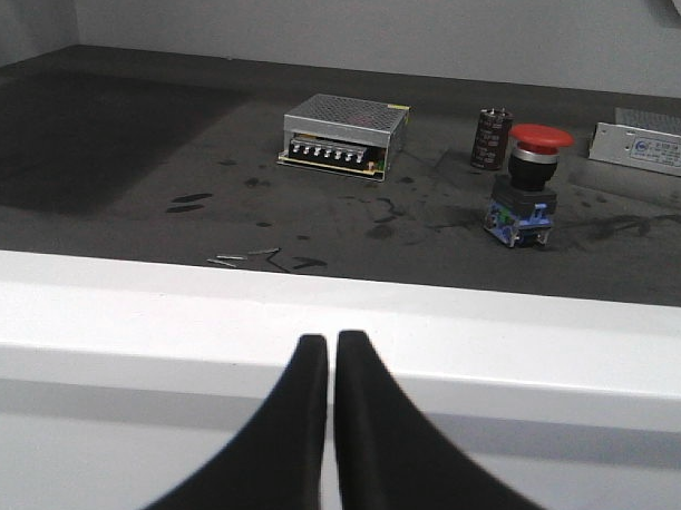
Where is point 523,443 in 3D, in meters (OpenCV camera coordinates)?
(0.081, 0.084, 0.252)

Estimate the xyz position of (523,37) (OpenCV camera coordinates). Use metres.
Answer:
(0.305, -0.364, 0.916)

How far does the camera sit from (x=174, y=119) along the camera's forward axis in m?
0.577

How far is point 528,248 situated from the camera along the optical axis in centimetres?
37.7

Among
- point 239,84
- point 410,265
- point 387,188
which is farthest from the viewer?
point 239,84

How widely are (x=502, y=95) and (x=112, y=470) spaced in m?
0.772

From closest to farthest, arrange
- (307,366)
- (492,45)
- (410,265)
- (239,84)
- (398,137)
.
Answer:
(307,366) → (410,265) → (398,137) → (239,84) → (492,45)

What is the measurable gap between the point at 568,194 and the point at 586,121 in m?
0.307

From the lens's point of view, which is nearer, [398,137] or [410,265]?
[410,265]

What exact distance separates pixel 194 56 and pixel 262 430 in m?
0.947

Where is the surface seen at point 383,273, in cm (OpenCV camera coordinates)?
(2.6, 1.1, 32.9)

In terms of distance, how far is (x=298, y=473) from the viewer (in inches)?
2.72

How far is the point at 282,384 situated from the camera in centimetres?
9.4

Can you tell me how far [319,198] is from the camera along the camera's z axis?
0.420m

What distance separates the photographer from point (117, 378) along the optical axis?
0.228 m

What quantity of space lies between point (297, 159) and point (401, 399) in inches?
15.89

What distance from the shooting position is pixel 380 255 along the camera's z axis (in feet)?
1.137

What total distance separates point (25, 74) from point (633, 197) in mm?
723

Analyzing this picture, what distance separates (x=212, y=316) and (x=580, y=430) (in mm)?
167

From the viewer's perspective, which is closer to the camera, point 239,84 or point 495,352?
point 495,352

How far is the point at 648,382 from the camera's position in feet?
0.773

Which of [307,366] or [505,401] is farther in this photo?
[505,401]

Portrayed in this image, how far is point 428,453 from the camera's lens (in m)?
0.075
